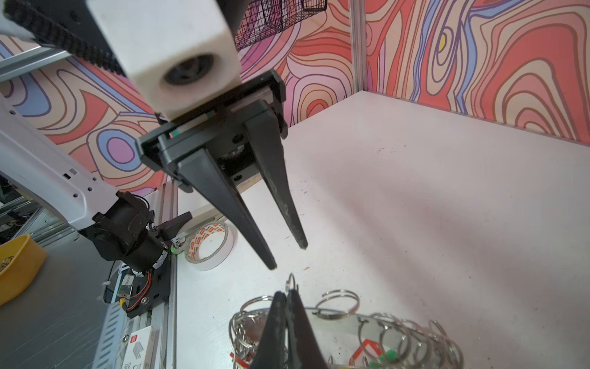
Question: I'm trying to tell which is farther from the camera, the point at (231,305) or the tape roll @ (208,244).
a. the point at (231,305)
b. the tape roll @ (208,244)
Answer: b. the tape roll @ (208,244)

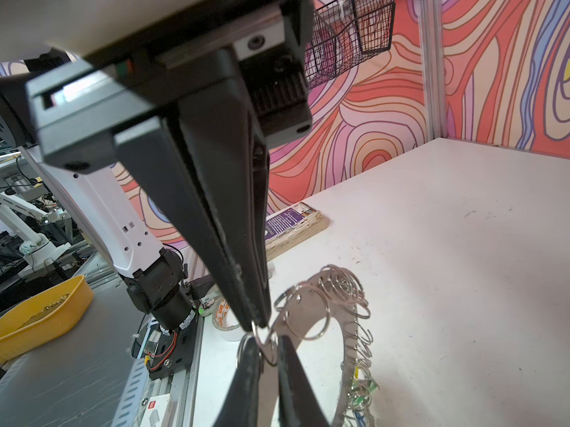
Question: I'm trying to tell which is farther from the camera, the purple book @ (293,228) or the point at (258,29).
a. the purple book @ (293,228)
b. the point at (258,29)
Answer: a. the purple book @ (293,228)

